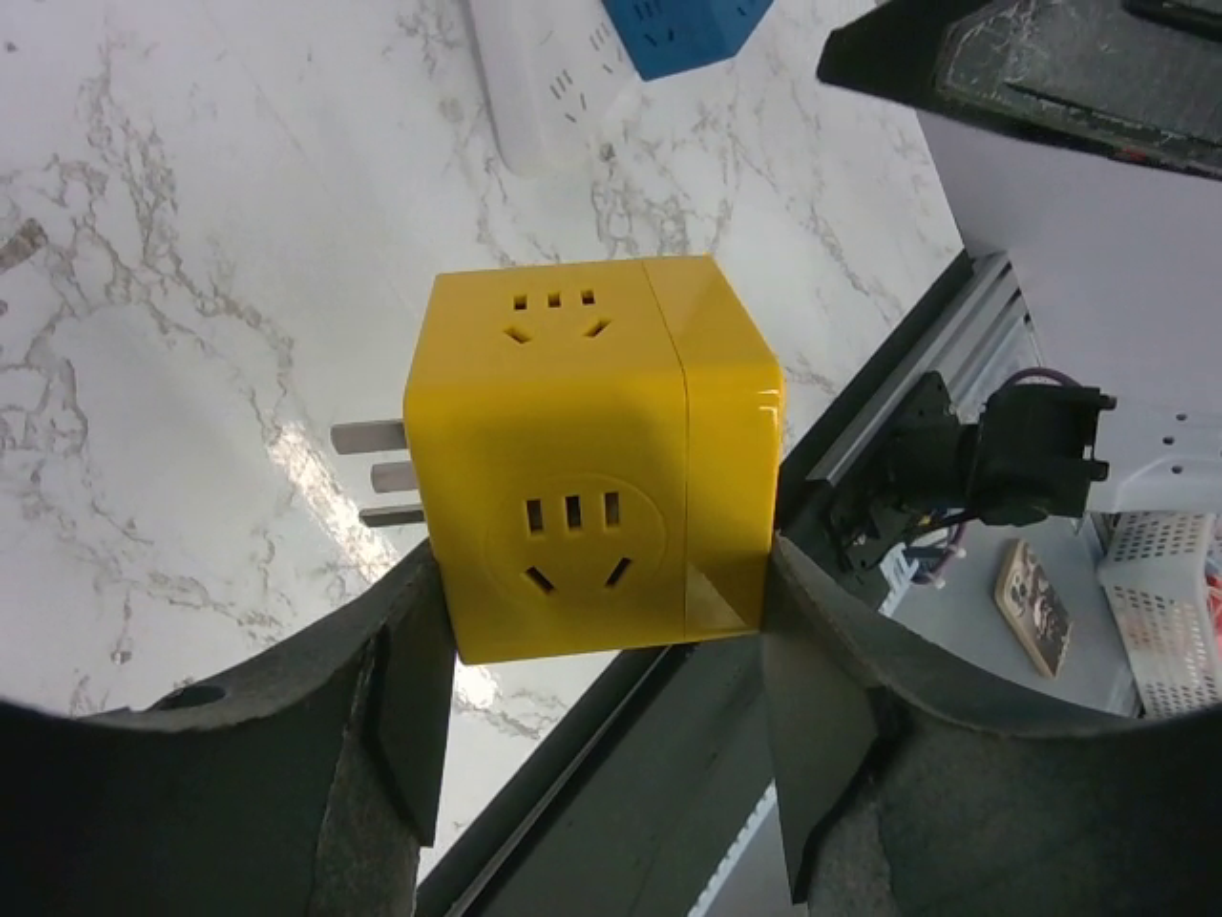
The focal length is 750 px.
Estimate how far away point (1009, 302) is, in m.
0.739
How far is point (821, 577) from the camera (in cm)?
11.6
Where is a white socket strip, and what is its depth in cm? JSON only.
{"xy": [554, 58], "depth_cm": 35.9}
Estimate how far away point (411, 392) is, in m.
0.110
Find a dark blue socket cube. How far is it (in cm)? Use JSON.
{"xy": [673, 37], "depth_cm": 37.7}
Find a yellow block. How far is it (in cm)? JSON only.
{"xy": [592, 405], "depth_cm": 11.0}
